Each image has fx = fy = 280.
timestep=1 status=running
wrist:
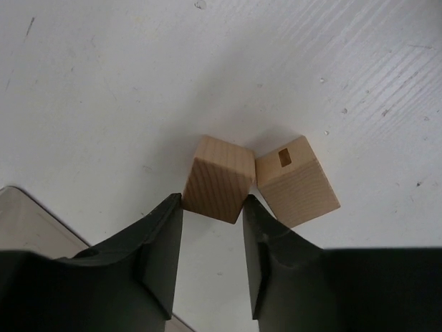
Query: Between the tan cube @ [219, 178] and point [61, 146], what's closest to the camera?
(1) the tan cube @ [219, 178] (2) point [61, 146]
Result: (1)
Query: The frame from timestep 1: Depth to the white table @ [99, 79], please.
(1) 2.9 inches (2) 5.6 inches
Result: (2)
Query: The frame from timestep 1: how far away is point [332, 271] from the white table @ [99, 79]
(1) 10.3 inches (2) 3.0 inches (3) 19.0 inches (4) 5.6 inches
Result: (4)
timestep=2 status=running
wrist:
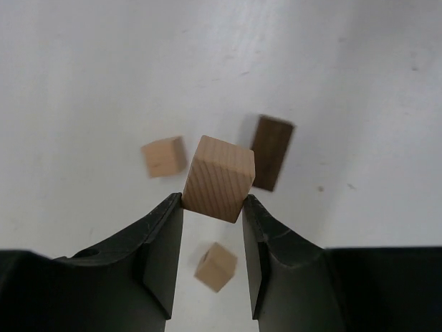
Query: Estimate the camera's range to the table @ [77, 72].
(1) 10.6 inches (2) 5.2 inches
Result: (1)
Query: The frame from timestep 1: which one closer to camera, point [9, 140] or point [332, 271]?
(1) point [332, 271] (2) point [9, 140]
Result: (1)
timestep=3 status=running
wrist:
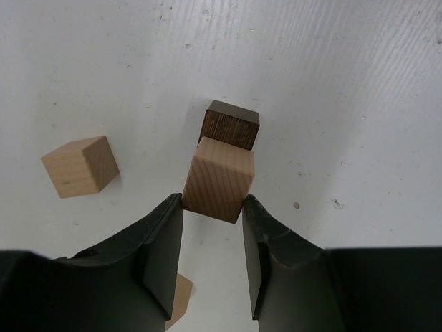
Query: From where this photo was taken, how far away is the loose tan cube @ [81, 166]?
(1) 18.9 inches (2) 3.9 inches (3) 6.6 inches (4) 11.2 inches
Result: (3)
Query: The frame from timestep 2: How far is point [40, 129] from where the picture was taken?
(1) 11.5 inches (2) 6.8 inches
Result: (1)
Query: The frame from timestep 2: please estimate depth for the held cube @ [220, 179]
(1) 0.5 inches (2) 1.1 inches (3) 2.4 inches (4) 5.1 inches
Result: (4)
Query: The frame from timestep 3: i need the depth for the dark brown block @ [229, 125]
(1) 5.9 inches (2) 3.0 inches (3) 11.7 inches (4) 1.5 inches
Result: (1)
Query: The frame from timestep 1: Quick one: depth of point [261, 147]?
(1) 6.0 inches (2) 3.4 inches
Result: (1)
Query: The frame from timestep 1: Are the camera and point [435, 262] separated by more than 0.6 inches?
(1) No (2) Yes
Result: (2)
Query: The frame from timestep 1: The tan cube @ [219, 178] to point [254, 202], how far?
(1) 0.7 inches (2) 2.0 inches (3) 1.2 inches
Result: (1)
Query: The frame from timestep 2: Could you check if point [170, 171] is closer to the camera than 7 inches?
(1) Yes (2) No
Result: (2)
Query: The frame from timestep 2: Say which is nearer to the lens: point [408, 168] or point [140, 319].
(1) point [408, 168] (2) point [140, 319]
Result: (2)
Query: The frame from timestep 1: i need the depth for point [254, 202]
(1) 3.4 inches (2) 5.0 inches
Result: (2)
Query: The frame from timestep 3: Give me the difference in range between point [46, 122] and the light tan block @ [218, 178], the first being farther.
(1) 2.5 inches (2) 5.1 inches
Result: (1)
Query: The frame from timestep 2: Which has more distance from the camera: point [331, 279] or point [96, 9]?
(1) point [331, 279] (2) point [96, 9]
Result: (2)
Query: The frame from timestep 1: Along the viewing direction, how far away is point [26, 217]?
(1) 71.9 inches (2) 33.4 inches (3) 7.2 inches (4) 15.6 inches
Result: (3)
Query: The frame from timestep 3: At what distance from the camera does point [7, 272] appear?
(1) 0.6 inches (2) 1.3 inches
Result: (2)
